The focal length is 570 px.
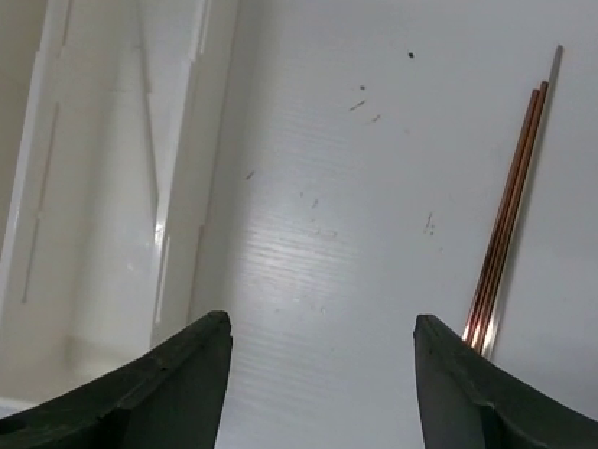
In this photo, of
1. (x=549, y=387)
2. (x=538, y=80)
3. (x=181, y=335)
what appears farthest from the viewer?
(x=538, y=80)

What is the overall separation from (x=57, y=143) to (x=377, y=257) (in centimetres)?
20.8

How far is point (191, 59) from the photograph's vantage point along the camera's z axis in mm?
322

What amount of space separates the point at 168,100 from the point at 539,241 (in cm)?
25.0

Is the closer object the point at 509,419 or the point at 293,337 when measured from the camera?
the point at 509,419

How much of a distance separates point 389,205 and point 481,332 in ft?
0.303

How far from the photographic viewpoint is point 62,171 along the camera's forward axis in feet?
1.210

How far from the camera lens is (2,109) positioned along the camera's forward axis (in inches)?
13.50

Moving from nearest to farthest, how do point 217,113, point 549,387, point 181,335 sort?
1. point 181,335
2. point 549,387
3. point 217,113

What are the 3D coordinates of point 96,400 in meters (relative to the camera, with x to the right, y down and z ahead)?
(-0.031, 0.027, 0.089)

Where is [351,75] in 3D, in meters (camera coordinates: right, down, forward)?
(0.034, -0.093, 0.358)

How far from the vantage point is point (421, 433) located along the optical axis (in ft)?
1.048

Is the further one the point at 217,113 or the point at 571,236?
the point at 217,113

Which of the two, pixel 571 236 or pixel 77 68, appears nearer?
pixel 571 236

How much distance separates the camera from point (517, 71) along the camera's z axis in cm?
33.4

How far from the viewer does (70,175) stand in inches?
14.80

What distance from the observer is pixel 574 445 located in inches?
2.42

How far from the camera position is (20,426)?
0.077 meters

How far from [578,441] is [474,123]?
294 millimetres

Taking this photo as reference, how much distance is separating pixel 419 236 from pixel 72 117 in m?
0.233

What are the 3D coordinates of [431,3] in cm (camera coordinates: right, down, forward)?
(8.2, -13.7, 35.2)

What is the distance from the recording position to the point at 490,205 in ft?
1.074
